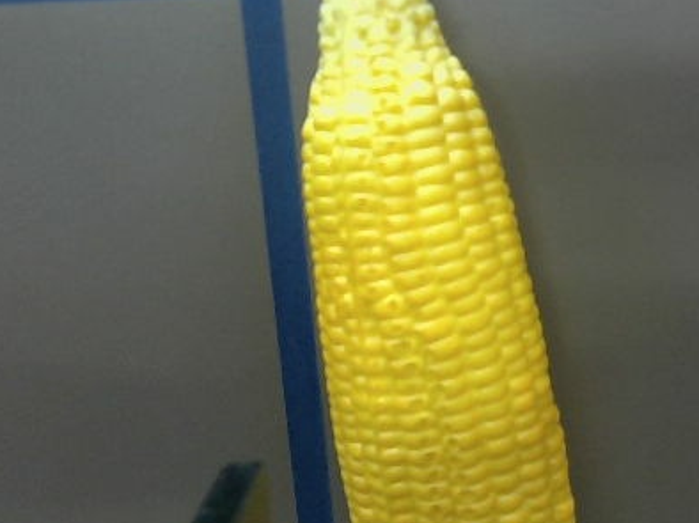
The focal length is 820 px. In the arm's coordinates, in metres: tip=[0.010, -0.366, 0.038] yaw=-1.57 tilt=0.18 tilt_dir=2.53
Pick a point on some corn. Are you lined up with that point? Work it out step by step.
Corn: at (449, 442)
Going straight down, the gripper lands at: (512, 460)
Offset right in the image ≈ -0.012 m
Offset up in the image ≈ 0.006 m
Image right, in the arm's axes = (cos(yaw), sin(yaw)) = (cos(-1.57), sin(-1.57)) = (0.001, -1.000)
Image up, in the arm's axes = (-sin(yaw), cos(yaw)) = (1.000, 0.001)
Move = offset right × image right + offset up × image up = -0.012 × (0.001, -1.000) + 0.006 × (1.000, 0.001) = (0.006, 0.012) m
Target = tip + move = (0.010, -0.366) + (0.006, 0.012) = (0.016, -0.354) m
Length of the move = √(0.006² + 0.012²) = 0.013 m
Lined up (within 0.02 m)? 0.013 < 0.02, so yes
